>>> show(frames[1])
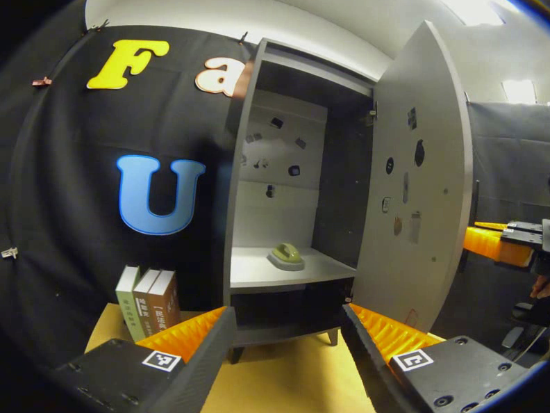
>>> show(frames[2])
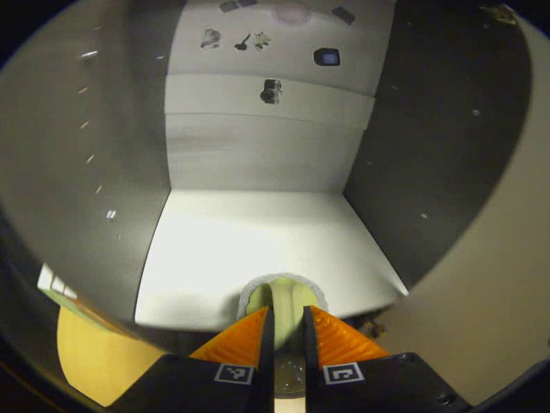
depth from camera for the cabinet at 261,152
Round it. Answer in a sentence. Relative to the camera, the cabinet at 261,152 sits at a depth of 40cm.
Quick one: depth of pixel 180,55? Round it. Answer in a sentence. Looking through the camera, pixel 180,55 is about 26cm away.
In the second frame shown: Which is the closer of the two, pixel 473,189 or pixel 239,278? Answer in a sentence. Checking pixel 473,189 against pixel 239,278, the one with less depth is pixel 473,189.
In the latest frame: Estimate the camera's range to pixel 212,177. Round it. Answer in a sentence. The picture puts pixel 212,177 at a depth of 42cm.
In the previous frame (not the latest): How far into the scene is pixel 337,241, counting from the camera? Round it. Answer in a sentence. In camera coordinates, pixel 337,241 has a depth of 70cm.
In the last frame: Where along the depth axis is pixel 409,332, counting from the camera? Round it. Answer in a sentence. Pixel 409,332 appears at a camera distance of 22cm.
